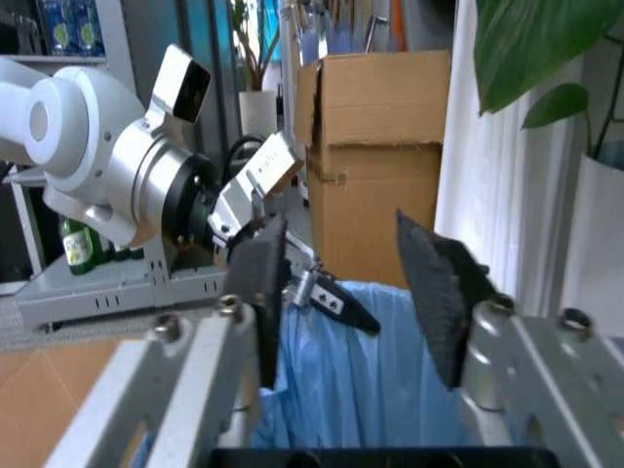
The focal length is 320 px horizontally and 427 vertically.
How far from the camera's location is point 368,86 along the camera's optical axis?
813 millimetres

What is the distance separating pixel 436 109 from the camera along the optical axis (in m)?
0.829

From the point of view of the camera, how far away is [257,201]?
273 mm

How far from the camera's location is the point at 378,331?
0.899ft

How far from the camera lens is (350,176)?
88.9 centimetres

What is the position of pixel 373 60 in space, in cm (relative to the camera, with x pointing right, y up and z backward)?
(16.4, 33.5, -79.7)

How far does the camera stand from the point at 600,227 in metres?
0.406

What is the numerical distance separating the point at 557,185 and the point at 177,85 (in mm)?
754

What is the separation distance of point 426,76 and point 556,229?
1.330 feet

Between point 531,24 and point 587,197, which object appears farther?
point 587,197

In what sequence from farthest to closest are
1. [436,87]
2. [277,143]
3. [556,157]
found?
[436,87] → [556,157] → [277,143]

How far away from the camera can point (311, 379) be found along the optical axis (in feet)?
0.887

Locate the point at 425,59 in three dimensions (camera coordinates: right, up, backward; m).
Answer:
(0.297, 0.340, -0.802)

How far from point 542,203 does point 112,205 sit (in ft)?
2.599

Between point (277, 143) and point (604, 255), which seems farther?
point (604, 255)

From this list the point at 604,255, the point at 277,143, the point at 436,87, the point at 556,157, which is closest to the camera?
the point at 277,143

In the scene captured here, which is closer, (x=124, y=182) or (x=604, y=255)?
(x=124, y=182)

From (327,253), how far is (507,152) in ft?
1.619

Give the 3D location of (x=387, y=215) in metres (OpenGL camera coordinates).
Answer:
(0.228, 0.046, -0.920)

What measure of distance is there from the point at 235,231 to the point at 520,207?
63.0 centimetres

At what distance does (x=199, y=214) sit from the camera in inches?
11.49

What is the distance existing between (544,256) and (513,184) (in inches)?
6.89

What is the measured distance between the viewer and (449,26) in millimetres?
994
